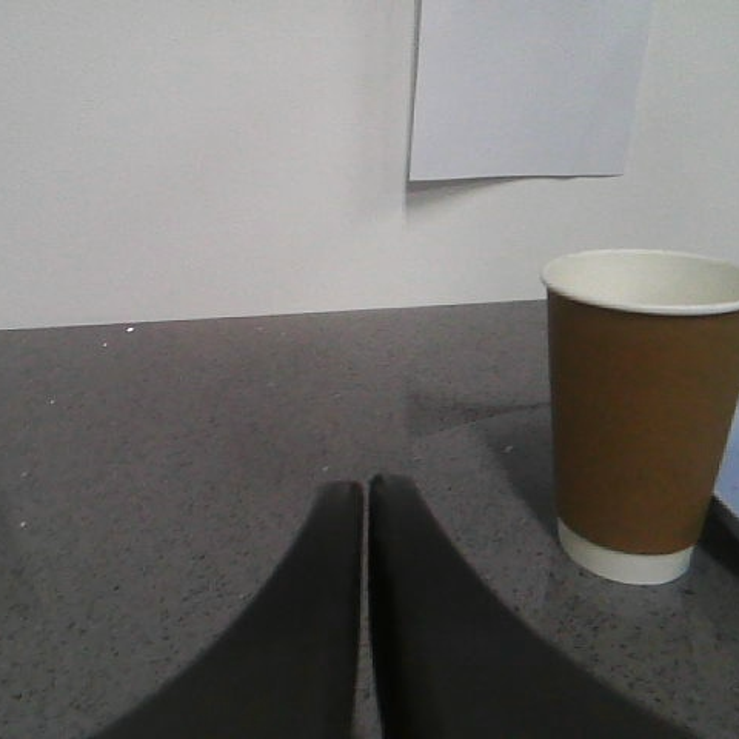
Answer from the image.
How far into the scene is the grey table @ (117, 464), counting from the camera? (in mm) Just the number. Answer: 404
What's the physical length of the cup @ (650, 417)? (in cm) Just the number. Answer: 14.3
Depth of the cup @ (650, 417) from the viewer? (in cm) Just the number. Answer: 28.9
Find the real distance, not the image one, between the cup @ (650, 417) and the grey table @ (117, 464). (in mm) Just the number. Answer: 269
